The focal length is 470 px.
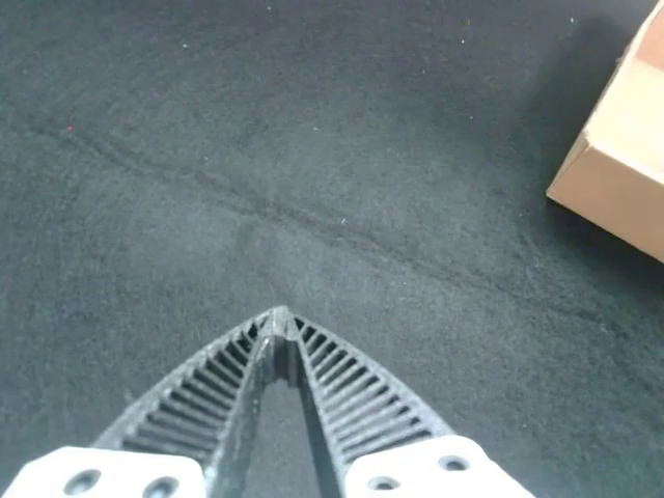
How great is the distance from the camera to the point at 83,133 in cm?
21.8

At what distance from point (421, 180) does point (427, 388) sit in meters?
0.100

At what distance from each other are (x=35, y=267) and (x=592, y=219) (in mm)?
249

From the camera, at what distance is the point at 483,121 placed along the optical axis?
0.258 m

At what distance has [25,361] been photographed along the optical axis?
16.6cm

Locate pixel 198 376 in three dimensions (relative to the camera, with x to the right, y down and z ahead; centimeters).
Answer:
(-2.5, 2.7, 9.6)

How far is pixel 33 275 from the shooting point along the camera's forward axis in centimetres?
18.2

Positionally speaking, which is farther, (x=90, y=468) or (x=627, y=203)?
(x=627, y=203)

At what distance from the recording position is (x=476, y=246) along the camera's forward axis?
0.216 m

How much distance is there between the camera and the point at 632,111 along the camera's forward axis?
27.8 cm

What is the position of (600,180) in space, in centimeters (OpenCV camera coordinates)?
(12.6, -2.8, 21.4)

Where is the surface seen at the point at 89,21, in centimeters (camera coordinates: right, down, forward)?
(-12.5, -11.9, 25.6)

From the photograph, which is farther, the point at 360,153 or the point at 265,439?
the point at 360,153

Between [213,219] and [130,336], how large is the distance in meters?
0.058

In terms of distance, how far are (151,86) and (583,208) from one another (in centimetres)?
22.1

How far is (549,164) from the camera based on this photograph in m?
0.249

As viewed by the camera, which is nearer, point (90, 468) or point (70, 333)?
point (90, 468)

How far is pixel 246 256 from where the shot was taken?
0.198 m

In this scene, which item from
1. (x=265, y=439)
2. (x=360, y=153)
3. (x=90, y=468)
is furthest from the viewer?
(x=360, y=153)

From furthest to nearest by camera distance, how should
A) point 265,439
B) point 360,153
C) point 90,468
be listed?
point 360,153
point 265,439
point 90,468

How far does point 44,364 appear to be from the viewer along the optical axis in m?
0.166

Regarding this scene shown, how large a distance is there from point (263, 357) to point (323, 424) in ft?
0.089

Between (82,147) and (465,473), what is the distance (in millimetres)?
207
